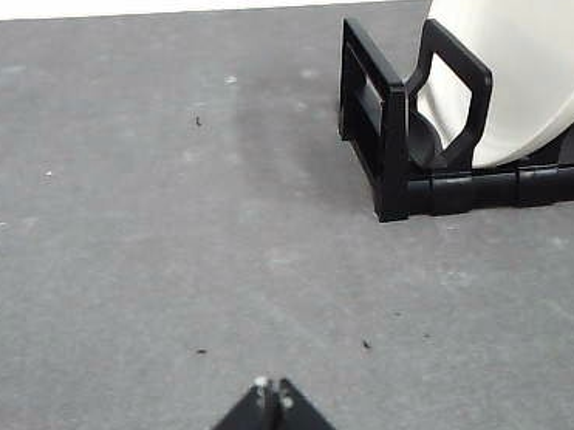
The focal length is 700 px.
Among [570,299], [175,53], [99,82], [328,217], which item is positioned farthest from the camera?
[175,53]

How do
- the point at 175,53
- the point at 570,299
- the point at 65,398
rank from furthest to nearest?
the point at 175,53, the point at 570,299, the point at 65,398

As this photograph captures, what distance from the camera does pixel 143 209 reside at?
0.395m

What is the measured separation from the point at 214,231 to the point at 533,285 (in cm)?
16.3

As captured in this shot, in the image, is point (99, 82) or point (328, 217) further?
point (99, 82)

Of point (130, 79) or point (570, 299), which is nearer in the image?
point (570, 299)

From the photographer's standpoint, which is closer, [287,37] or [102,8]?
[287,37]

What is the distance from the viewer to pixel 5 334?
0.307 m

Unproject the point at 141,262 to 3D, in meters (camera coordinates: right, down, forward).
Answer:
(-0.074, 0.024, 0.353)

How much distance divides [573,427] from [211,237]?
19.6 centimetres

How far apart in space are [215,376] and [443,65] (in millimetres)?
269

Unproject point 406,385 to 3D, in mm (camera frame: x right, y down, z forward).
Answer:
(48, 69, 279)

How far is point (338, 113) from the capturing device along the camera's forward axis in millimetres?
498

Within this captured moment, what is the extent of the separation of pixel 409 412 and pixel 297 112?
0.281m

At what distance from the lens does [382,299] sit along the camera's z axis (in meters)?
0.325

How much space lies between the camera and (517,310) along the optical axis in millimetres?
317

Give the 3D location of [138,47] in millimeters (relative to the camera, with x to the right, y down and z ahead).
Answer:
(-129, -146, 620)

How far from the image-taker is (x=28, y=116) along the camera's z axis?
0.500m

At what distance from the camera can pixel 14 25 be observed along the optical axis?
2.220 ft

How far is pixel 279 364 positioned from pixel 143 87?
319 mm

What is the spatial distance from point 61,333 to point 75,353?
0.052ft

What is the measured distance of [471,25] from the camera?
44.2cm

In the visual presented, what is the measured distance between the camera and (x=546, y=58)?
37.8cm
